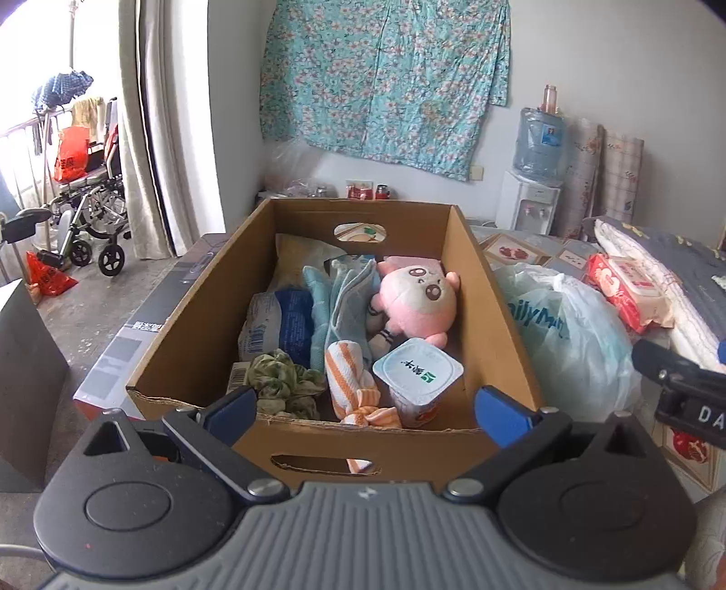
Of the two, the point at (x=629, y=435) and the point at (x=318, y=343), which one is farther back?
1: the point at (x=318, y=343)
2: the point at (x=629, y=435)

1

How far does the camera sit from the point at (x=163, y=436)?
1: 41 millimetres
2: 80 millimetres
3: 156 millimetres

2

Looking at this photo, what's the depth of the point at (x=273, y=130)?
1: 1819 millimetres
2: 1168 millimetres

1

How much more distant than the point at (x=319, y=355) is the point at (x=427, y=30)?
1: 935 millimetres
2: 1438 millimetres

1

